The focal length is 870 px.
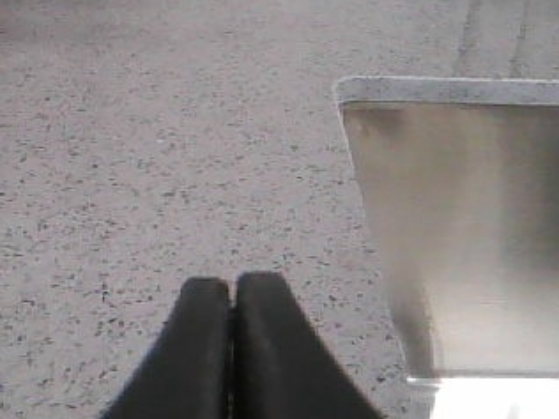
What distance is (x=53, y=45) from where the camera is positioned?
510mm

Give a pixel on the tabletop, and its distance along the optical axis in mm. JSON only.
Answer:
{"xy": [41, 170], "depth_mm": 393}

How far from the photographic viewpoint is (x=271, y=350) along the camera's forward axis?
0.097 meters

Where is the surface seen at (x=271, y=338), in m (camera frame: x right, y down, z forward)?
(-0.001, 0.014, 0.099)

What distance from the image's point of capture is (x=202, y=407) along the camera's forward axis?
0.280ft

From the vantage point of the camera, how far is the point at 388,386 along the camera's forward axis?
0.290 metres

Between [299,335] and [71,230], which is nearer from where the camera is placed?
[299,335]

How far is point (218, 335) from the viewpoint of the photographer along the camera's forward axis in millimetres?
100

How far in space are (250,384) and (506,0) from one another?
0.559 m

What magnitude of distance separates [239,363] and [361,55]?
1.393 feet

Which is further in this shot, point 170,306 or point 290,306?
point 170,306

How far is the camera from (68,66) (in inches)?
19.02

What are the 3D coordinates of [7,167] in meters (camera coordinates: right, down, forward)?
(-0.125, -0.019, 0.396)

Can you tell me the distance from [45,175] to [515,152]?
0.854 feet

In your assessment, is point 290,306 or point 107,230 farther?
point 107,230

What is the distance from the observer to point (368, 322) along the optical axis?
317 millimetres

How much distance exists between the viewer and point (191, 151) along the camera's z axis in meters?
0.416

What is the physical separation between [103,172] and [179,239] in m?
0.062
